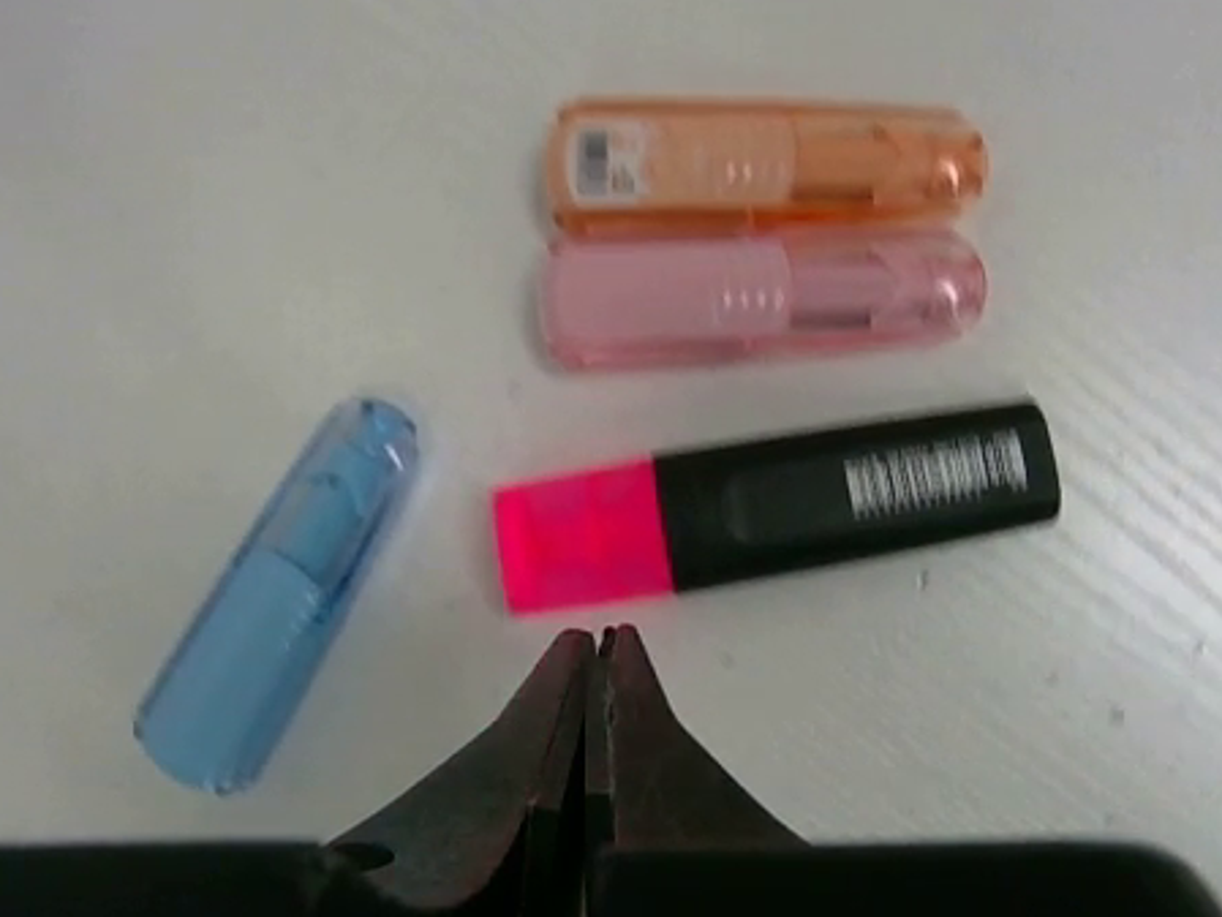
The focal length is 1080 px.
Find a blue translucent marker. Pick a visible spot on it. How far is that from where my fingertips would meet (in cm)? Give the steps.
Where the fingertips would meet: pixel (601, 650), depth: about 14.9 cm
Blue translucent marker: pixel (273, 591), depth: about 21.4 cm
Ahead = object depth - fingertip depth = 21.4 - 14.9 = 6.5 cm
Right of the fingertips: about -6.7 cm
Down from the fingertips: about -0.3 cm
Total distance = sqrt(ahead^2 + right^2 + down^2) = sqrt(6.5^2 + (-6.7)^2 + (-0.3)^2) = 9.3 cm
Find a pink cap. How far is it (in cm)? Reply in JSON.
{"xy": [583, 537], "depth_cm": 20.4}
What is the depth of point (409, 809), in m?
0.085
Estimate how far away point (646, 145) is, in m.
0.210
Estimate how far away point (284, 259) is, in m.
0.232
